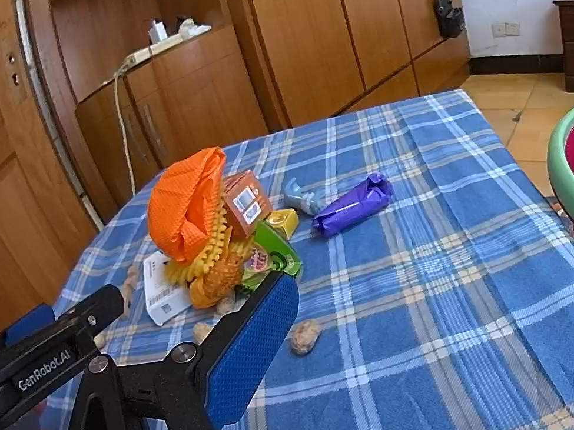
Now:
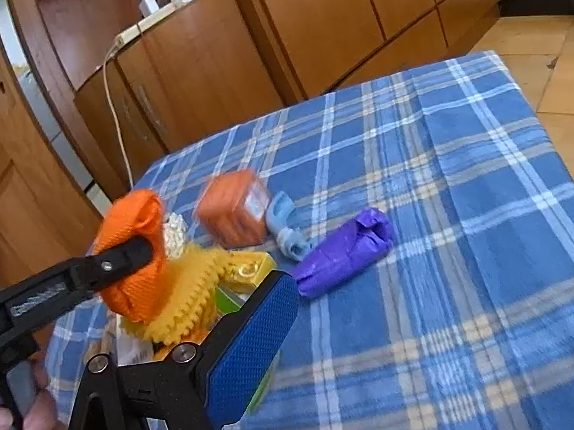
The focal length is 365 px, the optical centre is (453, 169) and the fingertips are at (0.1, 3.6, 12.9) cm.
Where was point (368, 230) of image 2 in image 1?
[375, 186]
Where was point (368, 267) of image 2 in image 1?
[372, 215]
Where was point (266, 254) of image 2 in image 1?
[292, 210]
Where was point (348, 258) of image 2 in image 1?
[360, 204]
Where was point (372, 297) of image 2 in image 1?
[376, 232]
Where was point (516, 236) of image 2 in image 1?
[476, 192]
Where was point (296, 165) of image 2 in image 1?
[307, 163]
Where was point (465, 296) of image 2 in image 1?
[442, 226]
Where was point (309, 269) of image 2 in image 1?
[331, 210]
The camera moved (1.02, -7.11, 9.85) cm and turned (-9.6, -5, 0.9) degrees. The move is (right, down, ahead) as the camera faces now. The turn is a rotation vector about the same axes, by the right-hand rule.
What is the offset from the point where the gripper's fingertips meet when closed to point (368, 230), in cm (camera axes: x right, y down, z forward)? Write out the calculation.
In image 1: (375, 186)
Lens distortion: small
With the camera's turn undone = (375, 186) rotated by (9.6, 5, -0.9) degrees = (407, 126)
Shift in y = 126 - 230 = -104 px
Pixels from centre = 126 - 169 = -43 px
Depth = (focal length * move down - pixels from centre * move ahead) / shift = (365 * (-7.11) - (-43) * 9.85) / (-104) = (-2595.15 - (-423.55)) / (-104) = -2171.6 / (-104) = 20.9 cm
Right of the camera = (x - centre x) * depth / focal length = (368 - 453) * 20.9 / 365 = -4.9 cm
Down from the camera = (y - centre y) * depth / focal length = (230 - 169) * 20.9 / 365 = 3.5 cm
From the fingertips = (right, down, depth) - fingertips = (-4.9, 3.5, 20.9) - (0.1, 3.6, 12.9) = (-5.0, -0.1, 8.0) cm
Between the fingers? no
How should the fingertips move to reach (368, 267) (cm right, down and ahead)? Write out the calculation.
In image 1: (372, 215)
Lens distortion: small
With the camera's turn undone = (372, 215) rotated by (9.6, 5, -0.9) degrees = (406, 154)
Shift in y = 154 - 267 = -113 px
Pixels from centre = 154 - 169 = -15 px
Depth = (focal length * move down - pixels from centre * move ahead) / shift = (365 * (-7.11) - (-15) * 9.85) / (-113) = (-2595.15 - (-147.75)) / (-113) = -2447.4 / (-113) = 21.7 cm
Right of the camera ~ -5.3 cm
Down from the camera ~ 6.1 cm
From the fingertips = (right, down, depth) - fingertips = (-5.3, 6.1, 21.7) - (0.1, 3.6, 12.9) = (-5.4, 2.5, 8.8) cm
Between the fingers? no
